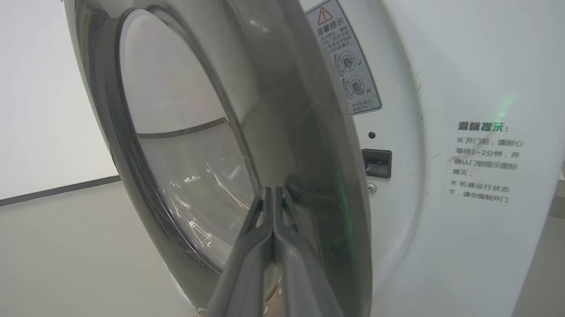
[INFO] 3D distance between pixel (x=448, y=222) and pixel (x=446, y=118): 61 millimetres
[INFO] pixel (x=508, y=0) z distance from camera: 101 millimetres
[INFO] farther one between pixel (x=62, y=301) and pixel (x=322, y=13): pixel (x=62, y=301)
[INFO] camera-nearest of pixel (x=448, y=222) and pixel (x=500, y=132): pixel (x=500, y=132)
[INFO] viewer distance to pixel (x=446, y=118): 130 millimetres
